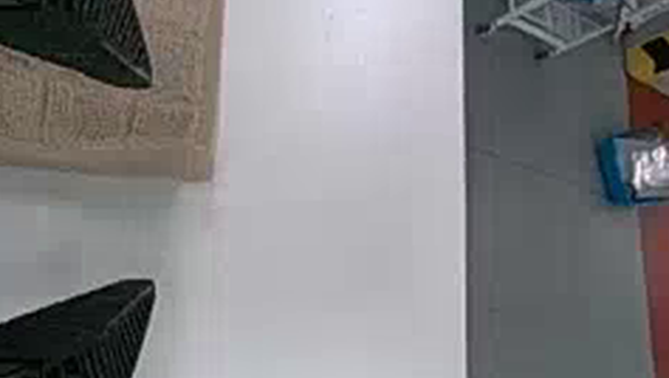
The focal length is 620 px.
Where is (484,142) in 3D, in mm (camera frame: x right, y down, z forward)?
(386, -120, 1556)

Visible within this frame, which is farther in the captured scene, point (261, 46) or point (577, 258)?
point (577, 258)

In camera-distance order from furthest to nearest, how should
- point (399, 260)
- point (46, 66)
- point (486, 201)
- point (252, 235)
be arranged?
point (486, 201)
point (399, 260)
point (252, 235)
point (46, 66)

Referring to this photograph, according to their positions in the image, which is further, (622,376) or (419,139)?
(622,376)

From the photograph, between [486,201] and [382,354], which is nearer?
[382,354]

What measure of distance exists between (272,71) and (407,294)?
0.395ft

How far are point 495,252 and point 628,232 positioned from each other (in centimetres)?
64.2

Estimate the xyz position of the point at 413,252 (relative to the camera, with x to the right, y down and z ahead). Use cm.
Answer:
(3.9, 3.1, 29.6)

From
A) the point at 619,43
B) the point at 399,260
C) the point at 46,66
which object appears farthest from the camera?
the point at 619,43

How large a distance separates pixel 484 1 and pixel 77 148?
1628 millimetres

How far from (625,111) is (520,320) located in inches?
36.78

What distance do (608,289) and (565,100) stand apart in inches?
22.69

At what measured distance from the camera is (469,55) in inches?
63.01

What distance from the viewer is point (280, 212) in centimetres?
26.3

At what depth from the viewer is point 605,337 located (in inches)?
66.11

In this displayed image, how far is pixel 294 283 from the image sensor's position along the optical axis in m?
0.259

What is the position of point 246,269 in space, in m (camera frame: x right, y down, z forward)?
(-0.035, 0.032, 0.248)

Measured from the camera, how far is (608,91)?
6.484 ft

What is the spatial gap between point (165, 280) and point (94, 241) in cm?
2.9

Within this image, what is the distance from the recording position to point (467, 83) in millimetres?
1569

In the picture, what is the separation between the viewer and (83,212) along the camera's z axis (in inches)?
8.66

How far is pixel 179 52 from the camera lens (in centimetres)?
24.2

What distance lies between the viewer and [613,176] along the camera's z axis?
5.920 ft
